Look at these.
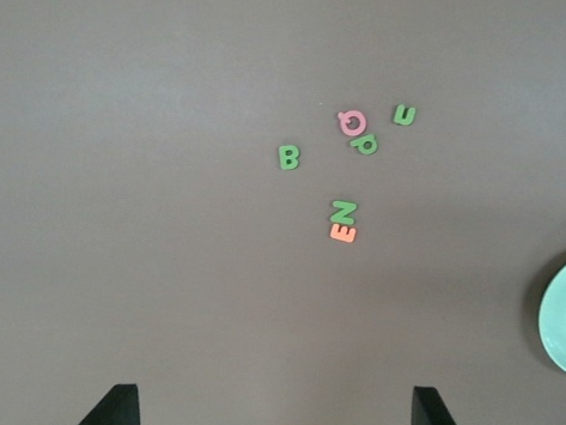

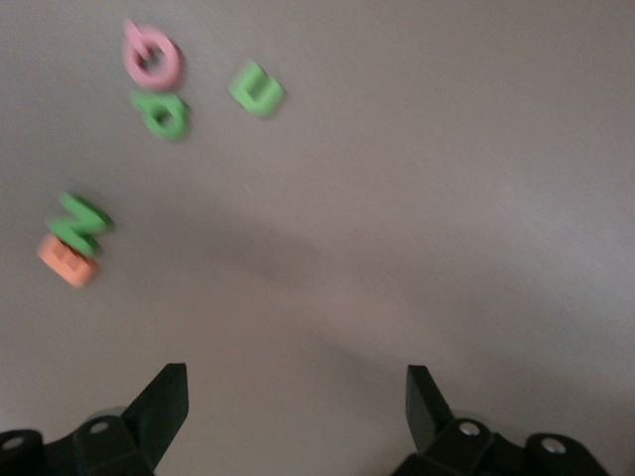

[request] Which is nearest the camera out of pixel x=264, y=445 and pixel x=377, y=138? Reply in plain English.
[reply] That would be pixel x=377, y=138.
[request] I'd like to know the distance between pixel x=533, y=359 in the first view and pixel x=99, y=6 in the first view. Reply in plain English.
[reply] It's about 76.6 cm.
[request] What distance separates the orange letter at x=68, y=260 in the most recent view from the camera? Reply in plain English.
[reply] It's 26.0 cm away.
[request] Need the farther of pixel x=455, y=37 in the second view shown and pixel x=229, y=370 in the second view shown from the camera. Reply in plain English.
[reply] It would be pixel x=229, y=370 in the second view shown.
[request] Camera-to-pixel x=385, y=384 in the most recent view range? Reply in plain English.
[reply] It's 26.7 cm away.
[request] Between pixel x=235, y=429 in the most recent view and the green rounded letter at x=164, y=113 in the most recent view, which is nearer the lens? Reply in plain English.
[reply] The green rounded letter at x=164, y=113 in the most recent view, by the look of it.
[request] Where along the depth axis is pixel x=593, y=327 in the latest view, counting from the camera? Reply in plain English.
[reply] Around 24.8 cm.
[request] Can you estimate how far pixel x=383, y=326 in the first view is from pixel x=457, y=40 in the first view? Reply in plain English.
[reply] Best guess: 39.5 cm.
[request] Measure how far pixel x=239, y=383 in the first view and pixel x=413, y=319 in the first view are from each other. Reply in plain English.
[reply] ~27.5 cm
